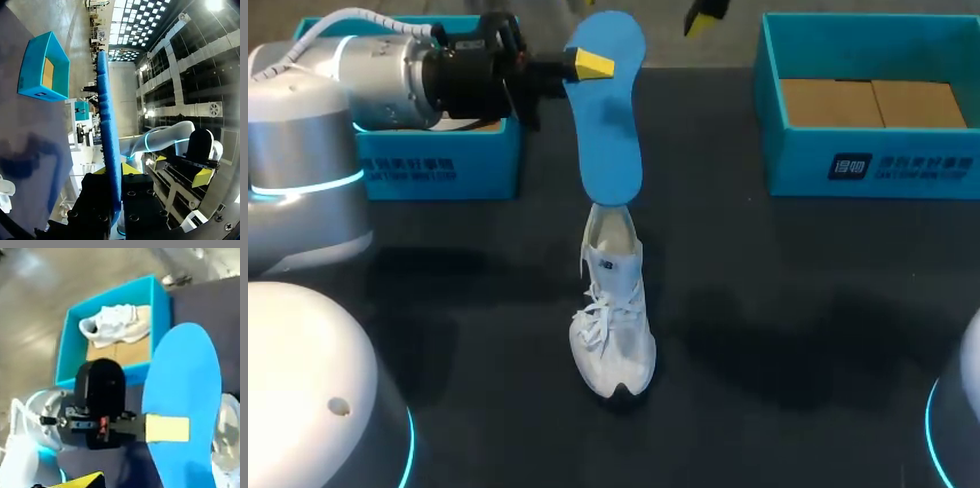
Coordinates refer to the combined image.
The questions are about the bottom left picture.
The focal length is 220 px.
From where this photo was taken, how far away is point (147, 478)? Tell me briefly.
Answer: About 58.9 centimeters.
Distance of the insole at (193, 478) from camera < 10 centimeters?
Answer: no
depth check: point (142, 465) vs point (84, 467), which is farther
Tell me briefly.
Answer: That would be point (84, 467).
